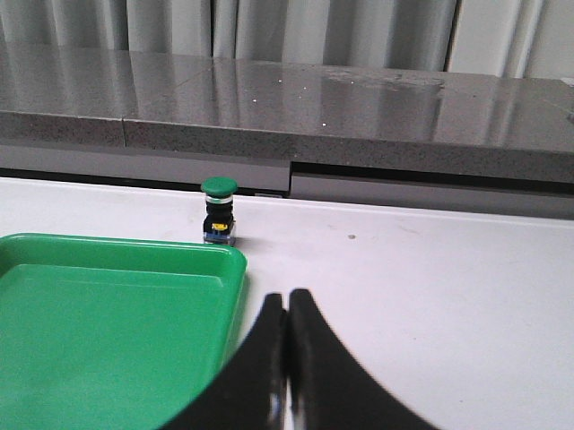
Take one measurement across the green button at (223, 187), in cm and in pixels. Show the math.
Physical size ≈ 3.7 cm
Endpoints: (201, 187), (237, 187)
Apparent size = 237 − 201 = 36 px
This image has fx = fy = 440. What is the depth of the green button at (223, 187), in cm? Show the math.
Depth = focal length × physical size / apparent size = 440 × 3.7 / 36 = 45.2 cm
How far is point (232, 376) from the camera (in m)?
0.08
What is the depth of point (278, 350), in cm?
8.4
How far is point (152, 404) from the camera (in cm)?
30.8
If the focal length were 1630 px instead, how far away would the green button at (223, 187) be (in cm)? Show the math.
Depth = focal length × physical size / apparent size = 1630 × 3.7 / 36 = 167.5 cm
